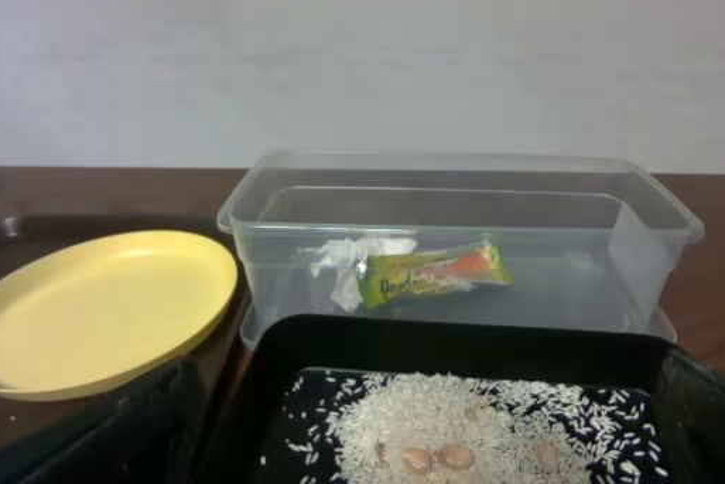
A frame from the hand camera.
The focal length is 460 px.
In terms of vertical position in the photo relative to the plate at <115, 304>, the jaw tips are further down.
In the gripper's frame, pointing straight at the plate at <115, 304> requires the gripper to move down.
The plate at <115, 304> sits 365 mm from the gripper's fingertips.
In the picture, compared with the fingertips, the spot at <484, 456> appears lower.
